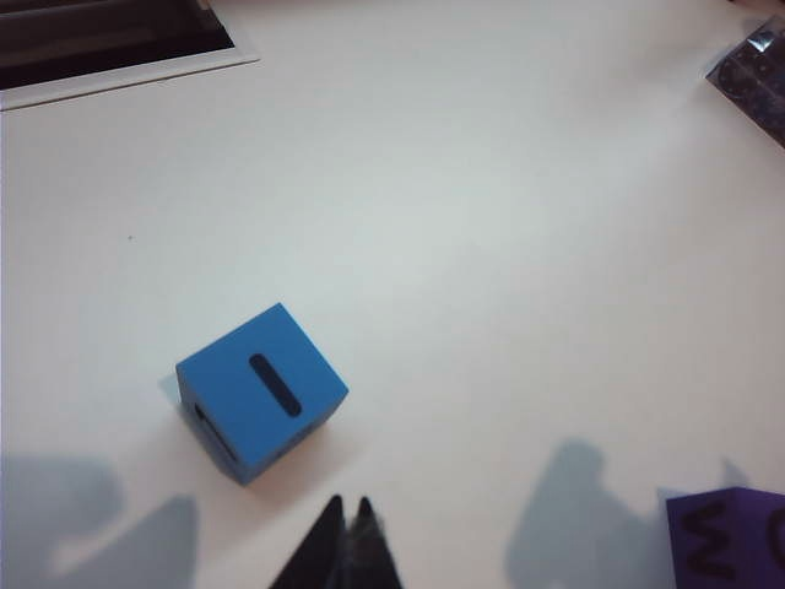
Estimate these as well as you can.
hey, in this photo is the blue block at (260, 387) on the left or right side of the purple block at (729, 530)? left
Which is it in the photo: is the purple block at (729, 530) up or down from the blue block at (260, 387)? down
